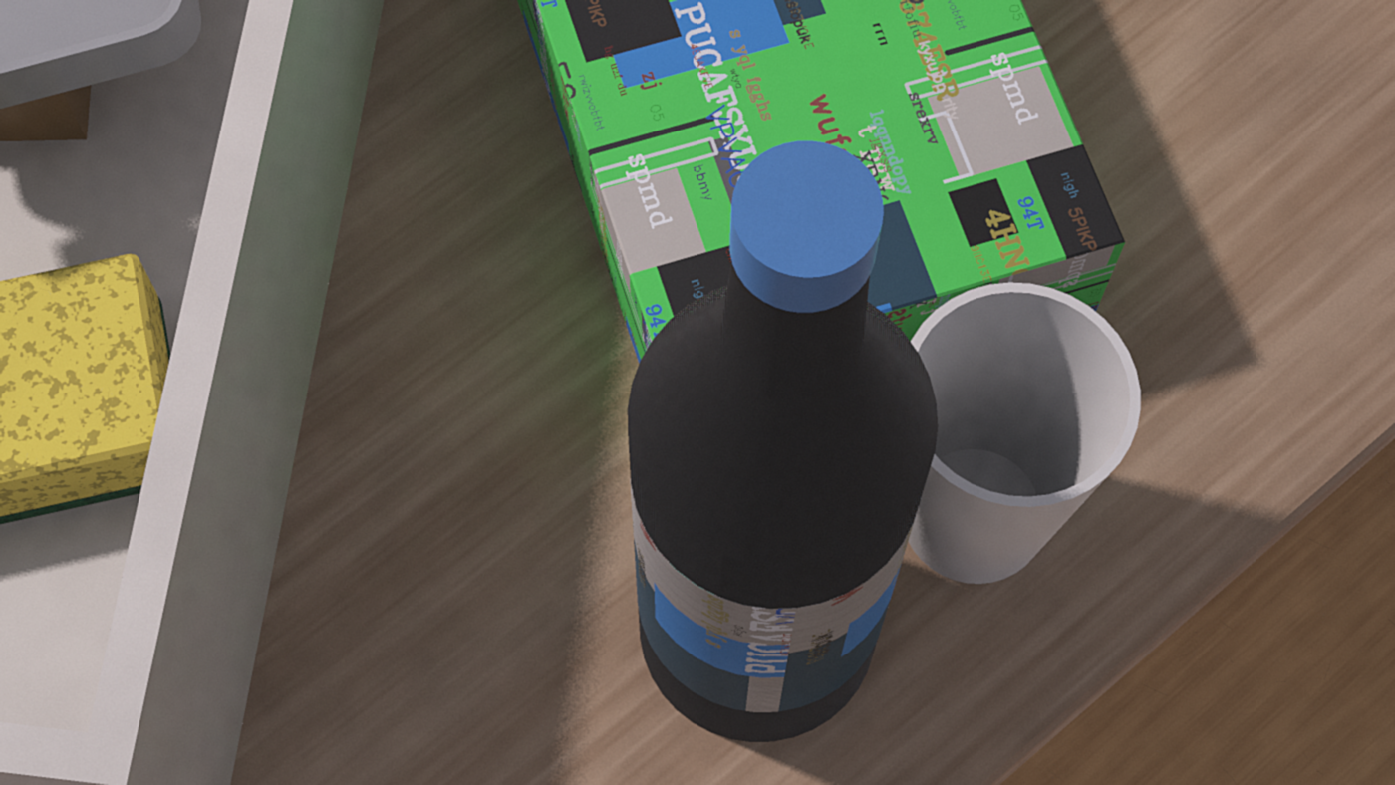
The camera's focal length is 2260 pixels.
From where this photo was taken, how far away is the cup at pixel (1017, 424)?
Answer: 72 centimetres.
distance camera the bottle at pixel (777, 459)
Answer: 51 centimetres.
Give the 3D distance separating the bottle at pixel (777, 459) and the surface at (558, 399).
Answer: 25 centimetres.
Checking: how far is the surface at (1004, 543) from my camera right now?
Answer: 67 centimetres.
